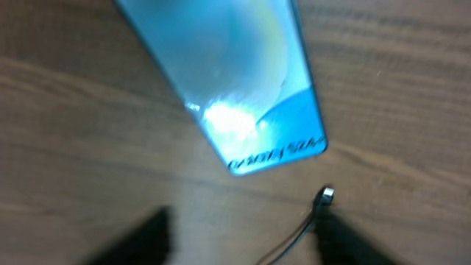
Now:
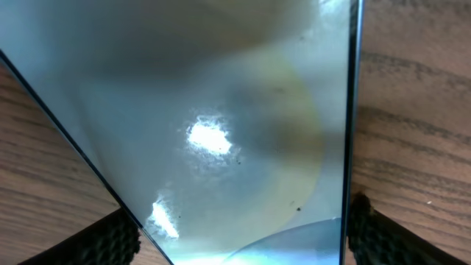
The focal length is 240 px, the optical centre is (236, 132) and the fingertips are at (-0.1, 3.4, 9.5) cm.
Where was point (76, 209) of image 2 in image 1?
[151, 112]
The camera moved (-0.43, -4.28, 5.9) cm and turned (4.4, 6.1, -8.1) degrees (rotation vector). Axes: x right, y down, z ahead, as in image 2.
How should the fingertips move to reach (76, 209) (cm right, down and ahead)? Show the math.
In image 1: (151, 112)
Lens distortion: small
Without the rotation = (151, 112) rotated by (-4.4, -6.1, 8.1) degrees = (124, 116)
Parallax in y = 116 - 209 = -93 px
Pixels from centre = 116 - 132 = -16 px
Depth = (focal length · move down - pixels from centre · move ahead) / parallax = (240 · (-4.28) - (-16) · 5.9) / (-93) = (-1027.2 - (-94.4)) / (-93) = -932.8 / (-93) = 10.0 cm
Right of the camera = (x - centre x) · depth / focal length = (76 - 236) · 10.0 / 240 = -6.7 cm
Down from the camera = (y - centre y) · depth / focal length = (209 - 132) · 10.0 / 240 = 3.2 cm
From the fingertips = (right, down, depth) - fingertips = (-6.7, 3.2, 10.0) - (-0.1, 3.4, 9.5) = (-6.6, -0.2, 0.5) cm
Between the fingers? no
